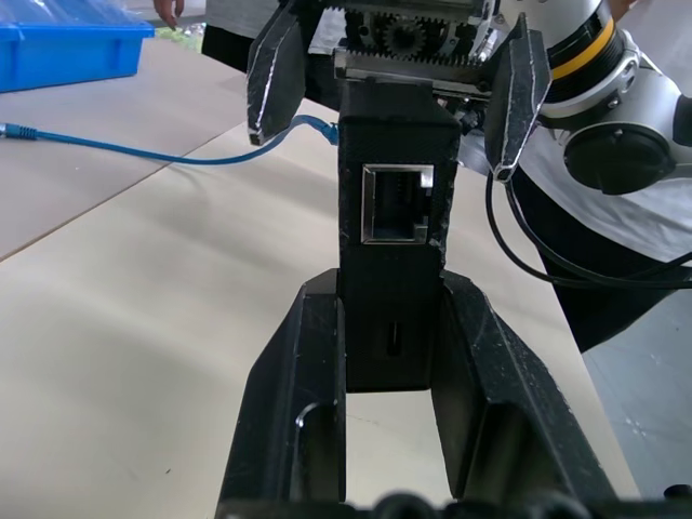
Operator: What distance is the small black box located at 390,282 from the camera at?
Robot: 8.4cm
Operator: How far is the point at 35,160 from me, looking through this camera?
Robot: 30.9cm
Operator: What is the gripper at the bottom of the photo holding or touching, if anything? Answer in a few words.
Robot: A black box with a port
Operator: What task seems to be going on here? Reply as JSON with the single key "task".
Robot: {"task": "two robot grippers handling a black box with a network-style port, possibly to plug in a cable or pass the box over"}
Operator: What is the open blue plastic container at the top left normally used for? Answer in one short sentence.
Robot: It is normally used for storing or carrying items.
